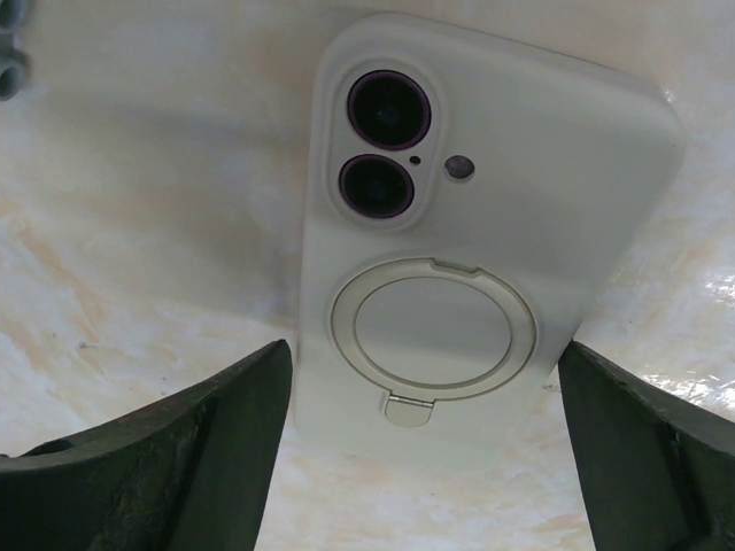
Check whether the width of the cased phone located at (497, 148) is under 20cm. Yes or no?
Yes

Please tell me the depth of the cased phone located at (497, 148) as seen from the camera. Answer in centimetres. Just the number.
10.2

